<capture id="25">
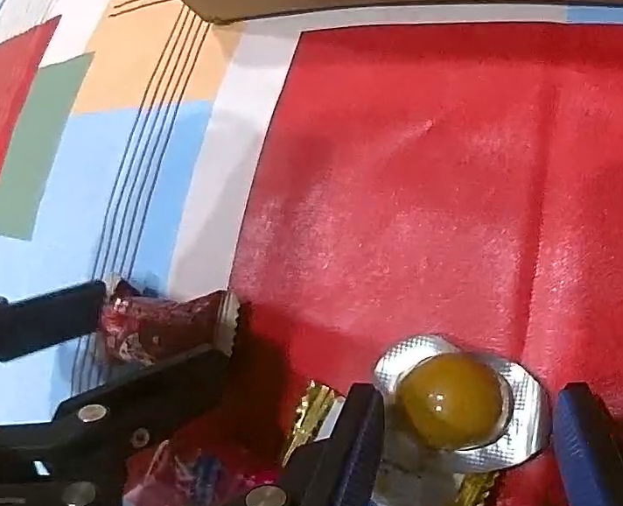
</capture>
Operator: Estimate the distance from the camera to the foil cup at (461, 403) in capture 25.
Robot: 122 millimetres.
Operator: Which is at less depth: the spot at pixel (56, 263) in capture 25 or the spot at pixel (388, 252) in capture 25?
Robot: The spot at pixel (388, 252) in capture 25.
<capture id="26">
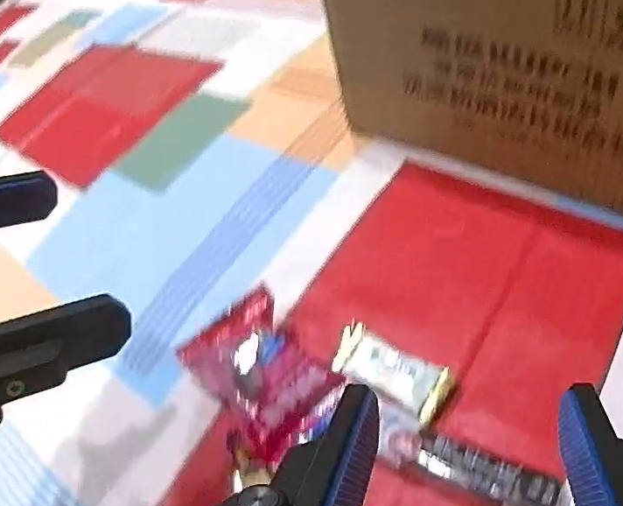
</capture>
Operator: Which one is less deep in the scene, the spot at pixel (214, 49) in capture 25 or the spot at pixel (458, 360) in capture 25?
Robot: The spot at pixel (458, 360) in capture 25.
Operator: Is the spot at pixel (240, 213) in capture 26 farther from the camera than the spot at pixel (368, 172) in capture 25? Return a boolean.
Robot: True
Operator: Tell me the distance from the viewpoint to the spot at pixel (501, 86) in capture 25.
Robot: 150 millimetres.
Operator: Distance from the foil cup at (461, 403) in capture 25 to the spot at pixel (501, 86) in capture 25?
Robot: 94 millimetres.
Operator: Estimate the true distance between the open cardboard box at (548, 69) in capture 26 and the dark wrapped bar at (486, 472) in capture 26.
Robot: 184 millimetres.
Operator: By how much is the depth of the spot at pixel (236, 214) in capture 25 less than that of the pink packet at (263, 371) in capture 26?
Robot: 53 millimetres.
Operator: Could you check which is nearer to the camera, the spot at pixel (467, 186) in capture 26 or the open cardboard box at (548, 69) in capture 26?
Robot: The open cardboard box at (548, 69) in capture 26.
